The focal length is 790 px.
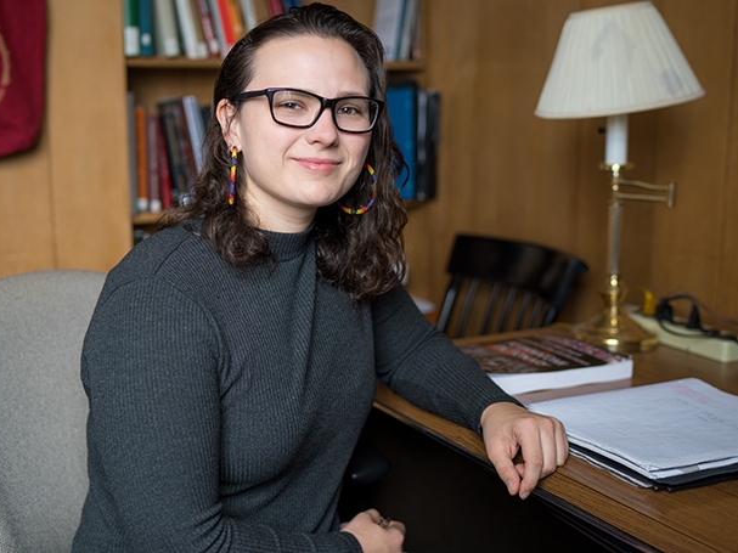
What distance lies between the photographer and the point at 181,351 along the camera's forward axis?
90 cm

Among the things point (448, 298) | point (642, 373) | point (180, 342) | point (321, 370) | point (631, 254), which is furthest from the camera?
point (448, 298)

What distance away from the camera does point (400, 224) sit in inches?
52.0

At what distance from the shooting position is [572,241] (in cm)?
217

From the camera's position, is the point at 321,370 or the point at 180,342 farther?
the point at 321,370

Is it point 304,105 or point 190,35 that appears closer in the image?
point 304,105

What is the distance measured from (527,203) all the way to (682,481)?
4.89 feet

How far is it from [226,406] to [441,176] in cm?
187

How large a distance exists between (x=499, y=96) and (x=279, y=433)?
65.1 inches

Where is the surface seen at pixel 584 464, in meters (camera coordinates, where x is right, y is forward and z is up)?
(0.27, 1.00, -0.23)

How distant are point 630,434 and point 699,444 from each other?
82mm

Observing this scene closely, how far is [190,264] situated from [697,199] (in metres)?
1.22

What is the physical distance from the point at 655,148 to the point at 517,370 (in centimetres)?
79

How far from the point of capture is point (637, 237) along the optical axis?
1.92 m

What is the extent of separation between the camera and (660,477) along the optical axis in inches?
35.8

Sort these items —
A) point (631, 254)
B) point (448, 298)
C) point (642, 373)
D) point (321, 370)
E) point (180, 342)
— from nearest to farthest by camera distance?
point (180, 342)
point (321, 370)
point (642, 373)
point (631, 254)
point (448, 298)

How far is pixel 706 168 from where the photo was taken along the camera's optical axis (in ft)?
5.66

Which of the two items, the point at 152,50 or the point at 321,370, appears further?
the point at 152,50

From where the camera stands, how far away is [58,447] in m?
1.17

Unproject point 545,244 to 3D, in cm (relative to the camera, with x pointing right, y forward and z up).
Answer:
(50, 227, 9)

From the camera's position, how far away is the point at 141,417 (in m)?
0.87

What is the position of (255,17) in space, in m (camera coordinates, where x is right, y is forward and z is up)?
(-0.35, 2.41, 0.80)

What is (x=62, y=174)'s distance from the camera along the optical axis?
210 cm
